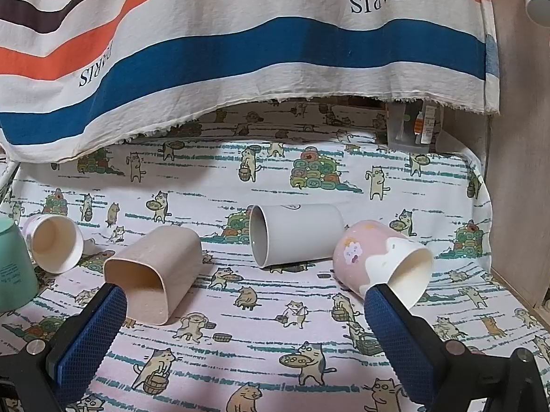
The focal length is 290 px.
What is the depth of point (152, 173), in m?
0.46
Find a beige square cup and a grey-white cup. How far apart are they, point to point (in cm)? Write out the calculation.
Beige square cup: pixel (157, 270), depth ≈ 23.7 cm
Grey-white cup: pixel (294, 233), depth ≈ 34.1 cm
Difference across the image ≈ 13.7 cm
Depth difference = 34.1 − 23.7 = 10.4 cm
Distance = √(difference across the image² + depth difference²) = √(13.7² + 10.4²) = 17.2 cm
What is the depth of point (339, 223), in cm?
36.5
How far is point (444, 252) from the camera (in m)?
0.39
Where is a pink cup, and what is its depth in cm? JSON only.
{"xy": [379, 259], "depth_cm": 25.0}
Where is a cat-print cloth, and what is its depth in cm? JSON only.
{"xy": [246, 378], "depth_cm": 19.2}
